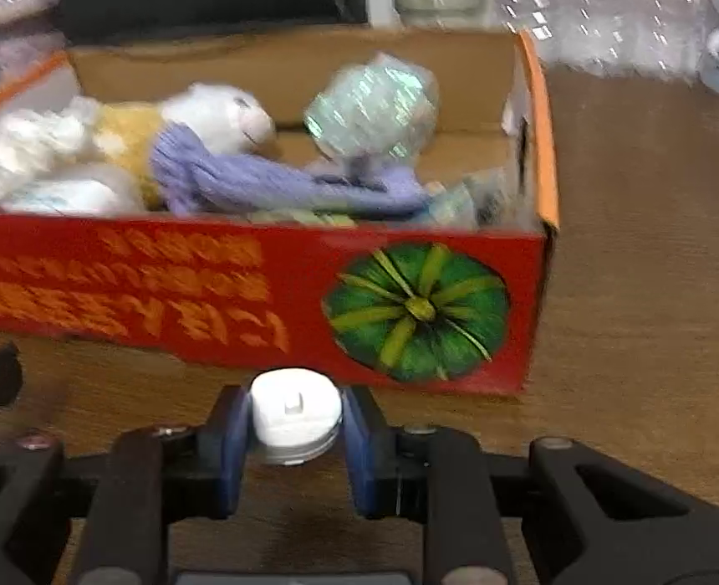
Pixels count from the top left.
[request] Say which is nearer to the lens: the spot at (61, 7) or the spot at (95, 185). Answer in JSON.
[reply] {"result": "spot at (95, 185)"}
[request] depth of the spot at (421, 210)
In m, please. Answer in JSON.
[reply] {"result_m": 0.262}
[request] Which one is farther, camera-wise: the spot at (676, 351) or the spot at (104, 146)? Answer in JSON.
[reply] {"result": "spot at (104, 146)"}
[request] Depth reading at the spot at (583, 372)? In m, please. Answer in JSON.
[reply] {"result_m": 0.226}
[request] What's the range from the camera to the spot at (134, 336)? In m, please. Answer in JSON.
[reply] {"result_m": 0.236}
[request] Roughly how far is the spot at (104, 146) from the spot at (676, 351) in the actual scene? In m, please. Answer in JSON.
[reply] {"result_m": 0.290}
